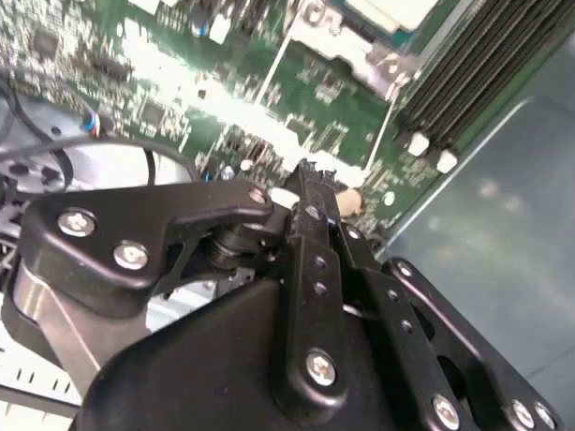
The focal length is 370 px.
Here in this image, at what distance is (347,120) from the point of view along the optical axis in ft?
0.67

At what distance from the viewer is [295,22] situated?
0.568ft

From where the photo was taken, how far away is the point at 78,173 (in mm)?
239

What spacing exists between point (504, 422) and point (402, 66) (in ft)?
0.52

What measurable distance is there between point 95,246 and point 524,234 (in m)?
0.17

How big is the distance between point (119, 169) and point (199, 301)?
4.60 inches

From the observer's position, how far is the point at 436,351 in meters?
0.10

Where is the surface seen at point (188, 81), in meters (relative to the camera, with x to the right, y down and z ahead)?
(-0.051, -0.070, 0.192)

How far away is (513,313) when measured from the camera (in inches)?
5.82

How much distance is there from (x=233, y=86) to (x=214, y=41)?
2.3 cm

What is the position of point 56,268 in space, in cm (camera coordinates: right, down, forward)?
(-4.1, 0.9, 6.5)

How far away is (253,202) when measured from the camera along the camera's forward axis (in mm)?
114

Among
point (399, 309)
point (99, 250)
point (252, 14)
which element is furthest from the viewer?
point (252, 14)

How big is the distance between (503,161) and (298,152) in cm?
10.8

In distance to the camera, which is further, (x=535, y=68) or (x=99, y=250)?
(x=535, y=68)

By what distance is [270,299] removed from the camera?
8.3cm

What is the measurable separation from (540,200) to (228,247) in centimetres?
13.8

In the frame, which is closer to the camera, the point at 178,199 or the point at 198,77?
the point at 178,199

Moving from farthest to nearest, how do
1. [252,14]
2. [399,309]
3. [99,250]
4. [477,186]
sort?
[477,186]
[252,14]
[399,309]
[99,250]

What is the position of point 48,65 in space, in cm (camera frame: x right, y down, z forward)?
(-12.2, -7.7, 18.6)

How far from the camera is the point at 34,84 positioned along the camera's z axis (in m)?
0.19

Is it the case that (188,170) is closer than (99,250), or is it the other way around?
(99,250)

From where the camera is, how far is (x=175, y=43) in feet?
0.60
